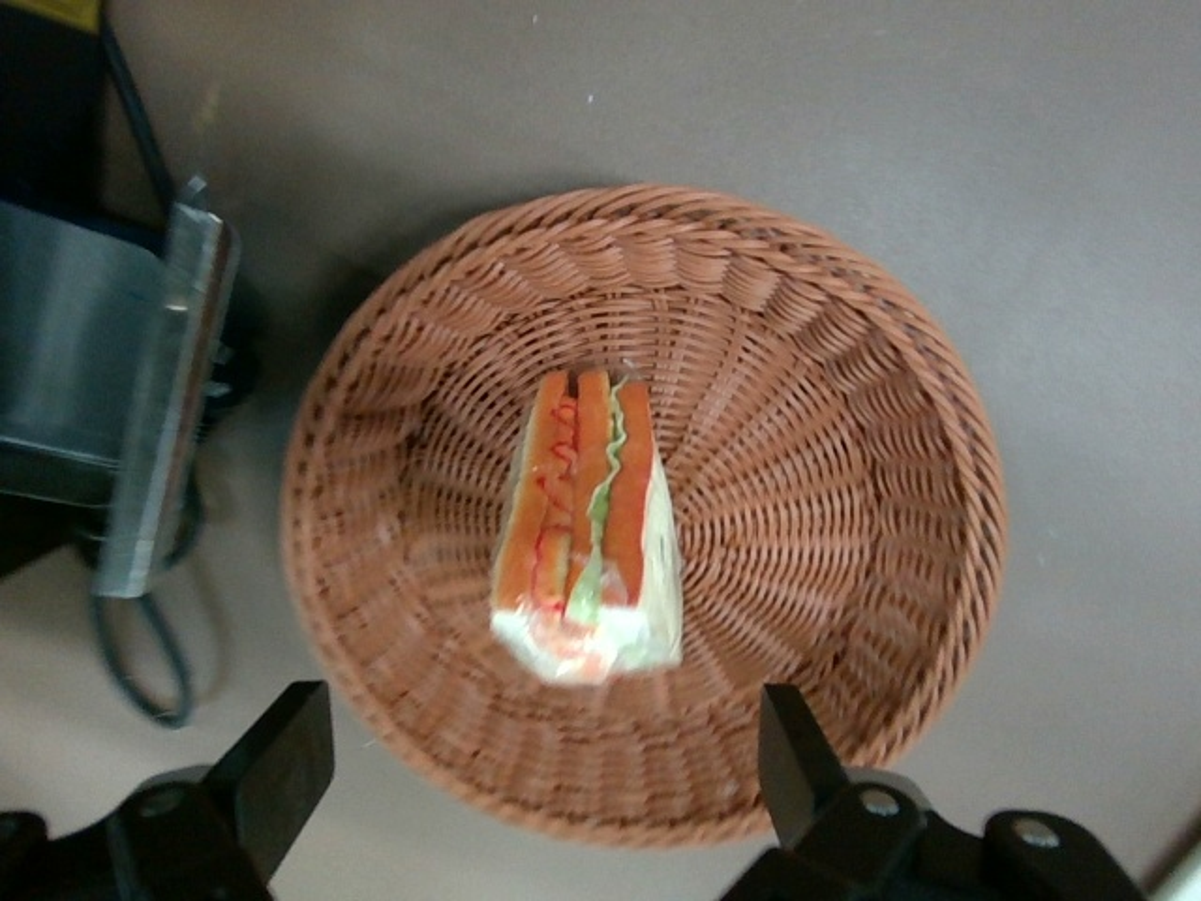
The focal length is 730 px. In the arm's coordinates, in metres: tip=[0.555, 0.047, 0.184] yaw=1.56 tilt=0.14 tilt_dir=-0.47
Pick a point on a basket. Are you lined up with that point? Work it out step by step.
Basket: pixel (826, 487)
Spot straight below the gripper: (576, 575)
Offset right in the image ≈ 0.101 m
Offset up in the image ≈ -0.008 m (measured parallel to the ground, though from here the point appears above the landing spot)
Image right, in the arm's axes = (cos(yaw), sin(yaw)) = (cos(1.56), sin(1.56)) = (0.011, 1.000)
Image up, in the arm's axes = (-sin(yaw), cos(yaw)) = (-1.000, 0.011)
Move = offset right × image right + offset up × image up = 0.101 × (0.011, 1.000) + (-0.008) × (-1.000, 0.011) = (0.009, 0.101) m
Goal = tip + move = (0.555, 0.047) + (0.009, 0.101) = (0.564, 0.148) m
Length of the move = √(0.009² + 0.101²) = 0.101 m
Lined up (within 0.02 m)? 0.101 ≥ 0.02, so no
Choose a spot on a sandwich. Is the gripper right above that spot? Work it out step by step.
Sandwich: pixel (588, 534)
Spot straight below the gripper: (576, 575)
Offset right in the image ≈ 0.002 m
Offset up in the image ≈ 0.006 m
Image right, in the arm's axes = (cos(yaw), sin(yaw)) = (cos(1.56), sin(1.56)) = (0.011, 1.000)
Image up, in the arm's axes = (-sin(yaw), cos(yaw)) = (-1.000, 0.011)
Move = offset right × image right + offset up × image up = 0.002 × (0.011, 1.000) + 0.006 × (-1.000, 0.011) = (-0.006, 0.002) m
Goal = tip + move = (0.555, 0.047) + (-0.006, 0.002) = (0.549, 0.049) m
Length of the move = √((-0.006)² + 0.002²) = 0.006 m
Lined up (within 0.02 m)? 0.006 < 0.02, so yes
